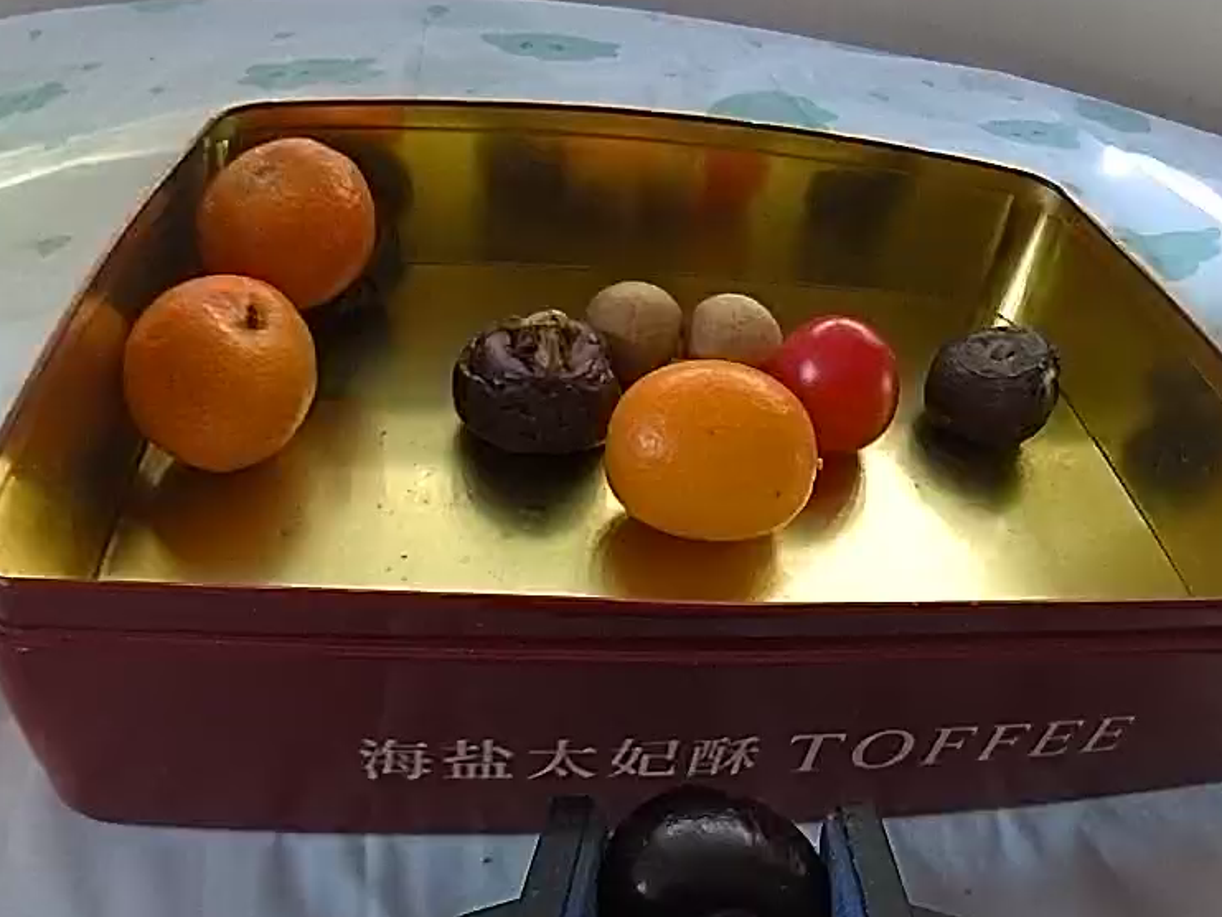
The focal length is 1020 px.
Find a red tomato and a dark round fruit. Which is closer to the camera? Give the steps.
Red tomato: pixel (836, 366), depth ≈ 22.0 cm
Dark round fruit: pixel (708, 894), depth ≈ 11.1 cm
Comparison: 11.1 < 22.0
Closer: dark round fruit
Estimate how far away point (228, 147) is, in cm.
22.0
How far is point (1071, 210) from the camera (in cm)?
26.2
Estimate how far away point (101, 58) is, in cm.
37.8
